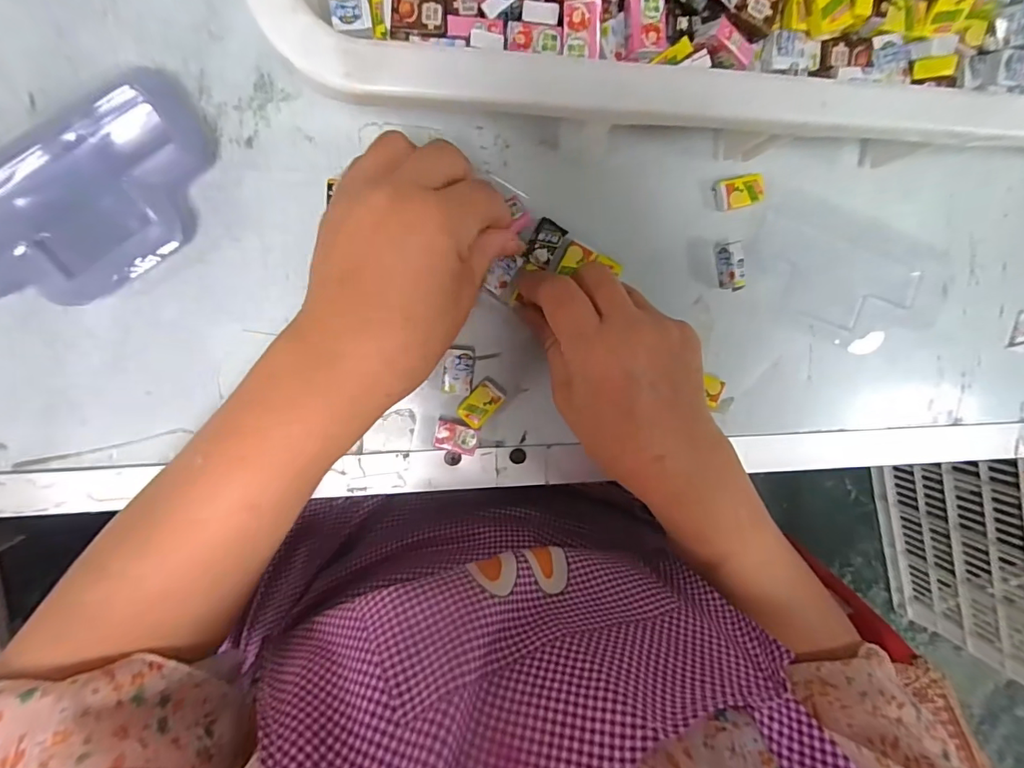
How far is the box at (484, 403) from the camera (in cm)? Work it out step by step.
Opposite edges: (498, 384), (464, 423)
True span ≈ 3.0 cm
Span in the image = sqrt((498 - 464)^2 + (423 - 384)^2) = 52 px
Focal length ≈ 480 px
Depth = focal length * true span / span in the image = 480 * 3.0 / 52 = 27.7 cm
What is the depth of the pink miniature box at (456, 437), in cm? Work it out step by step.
Opposite edges: (435, 431), (478, 443)
True span ≈ 2.6 cm
Span in the image = sqrt((478 - 435)^2 + (443 - 431)^2) = 45 px
Depth = focal length * true span / span in the image = 480 * 2.6 / 45 = 27.7 cm
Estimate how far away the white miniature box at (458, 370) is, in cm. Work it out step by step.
Opposite edges: (458, 345), (458, 395)
True span ≈ 2.8 cm
Span in the image = 395 - 345 = 50 px
Depth = focal length * true span / span in the image = 480 * 2.8 / 50 = 26.9 cm
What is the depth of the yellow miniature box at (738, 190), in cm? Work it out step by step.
Opposite edges: (713, 196), (764, 186)
True span ≈ 3.1 cm
Span in the image = sqrt((764 - 713)^2 + (196 - 186)^2) = 52 px
Depth = focal length * true span / span in the image = 480 * 3.1 / 52 = 28.6 cm
